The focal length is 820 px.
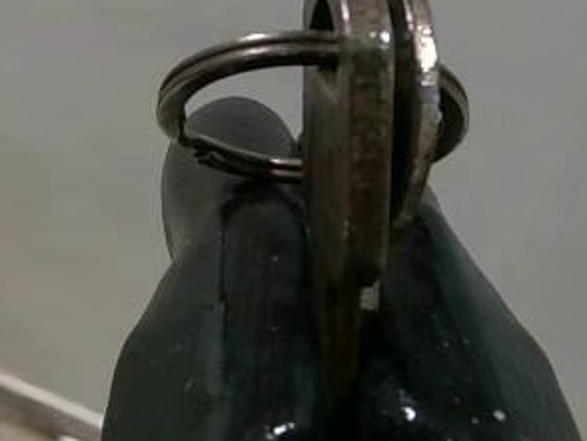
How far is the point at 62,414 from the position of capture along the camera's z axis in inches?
35.79

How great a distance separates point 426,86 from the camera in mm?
63

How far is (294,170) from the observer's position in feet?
0.262

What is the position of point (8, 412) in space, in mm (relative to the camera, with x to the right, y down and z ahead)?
(-331, 221, 949)

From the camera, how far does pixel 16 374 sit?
908 mm

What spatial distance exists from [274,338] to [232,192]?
0.80 inches

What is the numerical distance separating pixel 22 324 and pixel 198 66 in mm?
829

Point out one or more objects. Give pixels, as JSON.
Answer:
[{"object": "thin metal ring", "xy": [230, 96]}]

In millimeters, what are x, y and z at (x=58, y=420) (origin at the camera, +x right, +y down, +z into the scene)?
(-263, 221, 916)

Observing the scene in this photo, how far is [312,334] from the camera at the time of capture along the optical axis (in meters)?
0.065

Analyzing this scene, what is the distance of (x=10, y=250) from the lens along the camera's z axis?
80.2 cm

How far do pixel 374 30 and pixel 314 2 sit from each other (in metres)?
0.014

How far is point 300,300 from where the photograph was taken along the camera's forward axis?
6.6 cm

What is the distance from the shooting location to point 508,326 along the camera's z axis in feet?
0.222
